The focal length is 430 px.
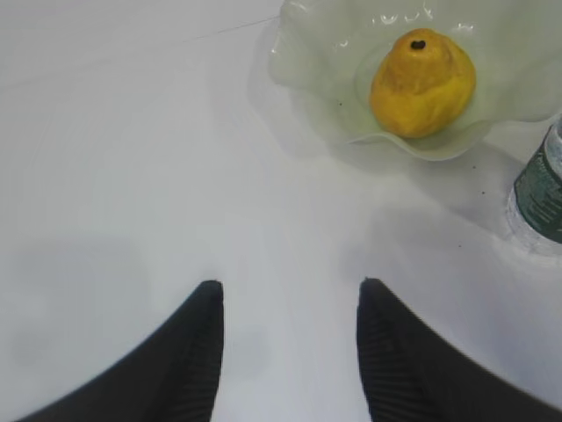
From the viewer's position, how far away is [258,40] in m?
0.420

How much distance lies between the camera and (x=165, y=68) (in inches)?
16.70

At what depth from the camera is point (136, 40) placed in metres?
0.450

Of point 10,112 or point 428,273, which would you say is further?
point 10,112

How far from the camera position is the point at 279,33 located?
348mm

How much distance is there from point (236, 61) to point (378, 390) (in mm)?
364

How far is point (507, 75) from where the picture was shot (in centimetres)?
33.9

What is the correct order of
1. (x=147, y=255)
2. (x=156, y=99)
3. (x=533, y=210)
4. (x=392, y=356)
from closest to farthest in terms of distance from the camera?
(x=392, y=356) < (x=533, y=210) < (x=147, y=255) < (x=156, y=99)

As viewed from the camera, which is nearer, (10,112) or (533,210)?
(533,210)

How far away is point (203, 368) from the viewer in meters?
0.096

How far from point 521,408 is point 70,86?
1.532ft

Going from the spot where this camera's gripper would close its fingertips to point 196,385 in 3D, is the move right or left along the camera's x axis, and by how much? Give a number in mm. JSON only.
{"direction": "left", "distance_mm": 20}

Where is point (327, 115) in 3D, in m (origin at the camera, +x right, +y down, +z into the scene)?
(0.034, -0.061, 0.324)

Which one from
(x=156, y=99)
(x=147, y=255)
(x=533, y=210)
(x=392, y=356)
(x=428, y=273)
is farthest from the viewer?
(x=156, y=99)

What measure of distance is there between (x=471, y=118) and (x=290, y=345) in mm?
219

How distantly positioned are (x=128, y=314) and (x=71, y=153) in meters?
0.168

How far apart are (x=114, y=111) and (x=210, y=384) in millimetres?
359

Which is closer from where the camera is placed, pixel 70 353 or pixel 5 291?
pixel 70 353

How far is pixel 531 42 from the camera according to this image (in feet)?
1.063

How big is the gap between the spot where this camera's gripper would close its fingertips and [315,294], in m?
0.180

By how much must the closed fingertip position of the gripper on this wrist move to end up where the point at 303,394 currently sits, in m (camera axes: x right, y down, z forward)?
(0.011, 0.090, 0.148)

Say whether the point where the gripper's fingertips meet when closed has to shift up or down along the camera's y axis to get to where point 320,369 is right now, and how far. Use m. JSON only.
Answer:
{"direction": "down", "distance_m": 0.077}

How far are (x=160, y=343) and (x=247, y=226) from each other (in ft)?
0.799

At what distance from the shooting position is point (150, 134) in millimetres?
388

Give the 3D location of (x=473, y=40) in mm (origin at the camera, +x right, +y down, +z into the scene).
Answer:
(163, -133, 369)

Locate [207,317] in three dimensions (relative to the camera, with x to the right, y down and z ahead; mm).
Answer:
(-17, 27, 98)

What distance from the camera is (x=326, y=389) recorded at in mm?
267
